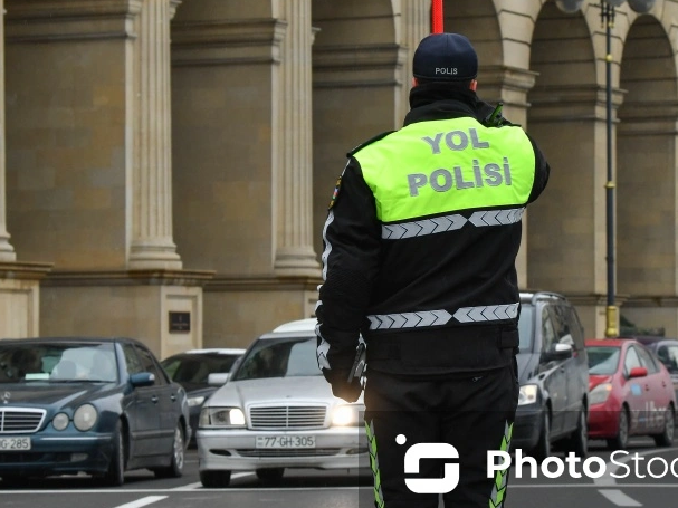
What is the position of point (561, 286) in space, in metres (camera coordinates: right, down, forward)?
(4.95, 0.72, 56.19)

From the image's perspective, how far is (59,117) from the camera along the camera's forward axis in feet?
130

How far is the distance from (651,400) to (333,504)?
14.3m

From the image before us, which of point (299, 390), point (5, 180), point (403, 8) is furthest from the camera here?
point (403, 8)

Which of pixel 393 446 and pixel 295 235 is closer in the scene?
pixel 393 446

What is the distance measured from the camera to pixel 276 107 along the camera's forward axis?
43033 mm

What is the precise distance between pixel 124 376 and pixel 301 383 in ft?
6.16

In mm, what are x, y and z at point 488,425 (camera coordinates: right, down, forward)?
(491, 565, 8287)

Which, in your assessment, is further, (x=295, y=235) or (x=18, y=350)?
(x=295, y=235)

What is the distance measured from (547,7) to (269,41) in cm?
1295

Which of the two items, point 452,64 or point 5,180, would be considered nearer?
point 452,64

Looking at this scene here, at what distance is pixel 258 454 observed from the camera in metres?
21.2

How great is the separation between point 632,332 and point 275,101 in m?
14.1

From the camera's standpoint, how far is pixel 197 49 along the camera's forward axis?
43548mm

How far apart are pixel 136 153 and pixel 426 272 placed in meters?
31.5

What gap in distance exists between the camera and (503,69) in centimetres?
5086

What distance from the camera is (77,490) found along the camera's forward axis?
2100 cm

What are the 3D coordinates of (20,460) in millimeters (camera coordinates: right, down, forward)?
(-2666, 1733, 21341)

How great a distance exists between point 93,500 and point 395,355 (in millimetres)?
11372

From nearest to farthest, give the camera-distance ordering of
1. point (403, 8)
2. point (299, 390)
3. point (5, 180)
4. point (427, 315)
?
point (427, 315) < point (299, 390) < point (5, 180) < point (403, 8)

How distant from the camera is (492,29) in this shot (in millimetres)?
51033

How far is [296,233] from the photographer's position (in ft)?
144

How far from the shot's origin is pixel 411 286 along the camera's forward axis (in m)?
8.28
